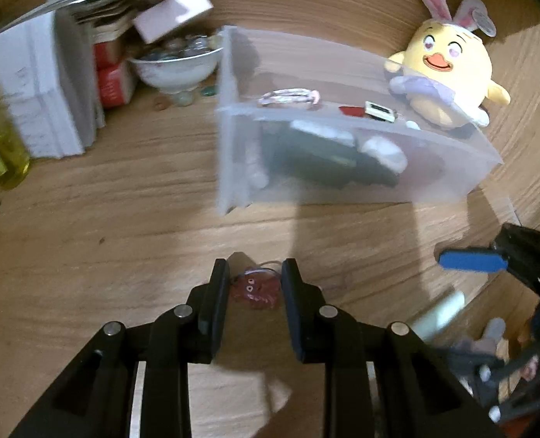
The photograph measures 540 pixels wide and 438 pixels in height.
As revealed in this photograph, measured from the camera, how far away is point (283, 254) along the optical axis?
143 millimetres

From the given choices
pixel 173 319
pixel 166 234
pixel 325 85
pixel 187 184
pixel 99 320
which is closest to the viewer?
pixel 173 319

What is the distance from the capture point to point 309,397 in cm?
9.9

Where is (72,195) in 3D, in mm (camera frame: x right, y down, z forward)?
(-151, -16, 136)

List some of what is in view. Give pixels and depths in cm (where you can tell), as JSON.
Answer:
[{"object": "small red charm", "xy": [255, 290], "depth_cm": 12.4}, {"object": "part-filled clear plastic bin", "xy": [354, 162]}]

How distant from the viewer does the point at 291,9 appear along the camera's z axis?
22.2 centimetres

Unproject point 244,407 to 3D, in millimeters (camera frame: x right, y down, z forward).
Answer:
(-11, 96, 92)

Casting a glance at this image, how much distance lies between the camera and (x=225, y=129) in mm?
93

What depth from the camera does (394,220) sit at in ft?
0.57

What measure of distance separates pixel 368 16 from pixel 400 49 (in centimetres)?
9.7

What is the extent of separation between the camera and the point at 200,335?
7.2cm

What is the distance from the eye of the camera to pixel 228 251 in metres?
0.14

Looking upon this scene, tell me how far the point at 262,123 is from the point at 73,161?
0.591 feet

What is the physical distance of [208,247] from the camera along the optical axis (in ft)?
0.45

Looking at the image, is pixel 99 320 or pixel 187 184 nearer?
pixel 99 320

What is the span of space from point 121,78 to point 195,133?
9.6 cm

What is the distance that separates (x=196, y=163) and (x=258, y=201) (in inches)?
2.33

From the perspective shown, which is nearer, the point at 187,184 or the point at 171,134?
the point at 187,184
